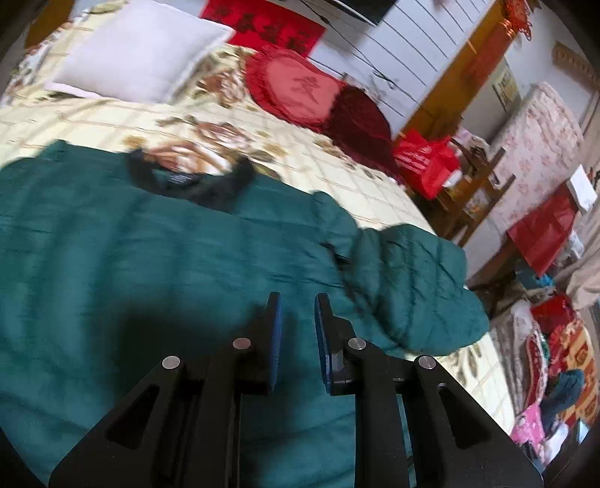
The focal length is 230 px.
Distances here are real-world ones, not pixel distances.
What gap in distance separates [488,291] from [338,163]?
167.7 centimetres

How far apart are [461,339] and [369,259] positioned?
23.4 cm

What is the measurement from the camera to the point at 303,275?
20.1 cm

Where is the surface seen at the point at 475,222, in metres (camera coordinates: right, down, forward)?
(1.078, -0.147, 1.087)

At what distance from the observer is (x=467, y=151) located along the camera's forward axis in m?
0.886

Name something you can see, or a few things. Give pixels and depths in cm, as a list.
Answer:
- black collar (187, 184): 21.8 cm

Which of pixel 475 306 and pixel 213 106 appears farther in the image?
pixel 213 106

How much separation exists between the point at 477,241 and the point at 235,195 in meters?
1.631

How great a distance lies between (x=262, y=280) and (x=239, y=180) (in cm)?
13.6

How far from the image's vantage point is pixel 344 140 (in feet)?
2.728

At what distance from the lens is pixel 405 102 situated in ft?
3.113

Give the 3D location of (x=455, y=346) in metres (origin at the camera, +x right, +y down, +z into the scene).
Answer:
(0.239, 0.151, 0.267)

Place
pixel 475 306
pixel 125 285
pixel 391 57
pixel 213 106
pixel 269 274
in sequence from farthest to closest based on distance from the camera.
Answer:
pixel 391 57 → pixel 213 106 → pixel 475 306 → pixel 269 274 → pixel 125 285

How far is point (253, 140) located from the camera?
434mm

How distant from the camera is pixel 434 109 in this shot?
0.968 m

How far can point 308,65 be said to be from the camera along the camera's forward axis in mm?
720

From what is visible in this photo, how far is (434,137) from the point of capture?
1.084 metres

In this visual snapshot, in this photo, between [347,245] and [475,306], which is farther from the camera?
[475,306]
